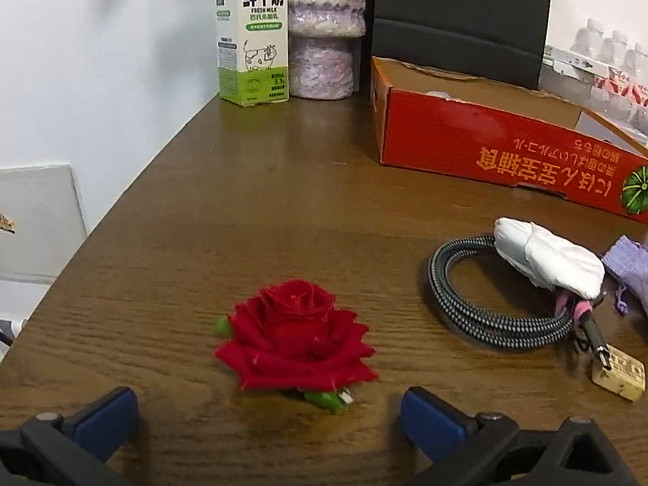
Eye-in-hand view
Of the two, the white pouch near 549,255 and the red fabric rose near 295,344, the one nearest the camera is the red fabric rose.
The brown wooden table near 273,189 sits 30.7 centimetres from the camera.
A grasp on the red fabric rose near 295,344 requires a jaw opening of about 5.8 centimetres.
